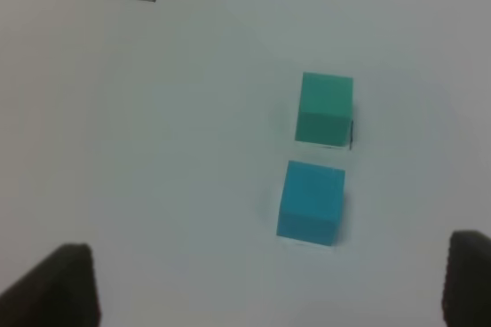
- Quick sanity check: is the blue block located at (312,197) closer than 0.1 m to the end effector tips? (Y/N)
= N
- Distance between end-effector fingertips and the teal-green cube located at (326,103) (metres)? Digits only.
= 0.301
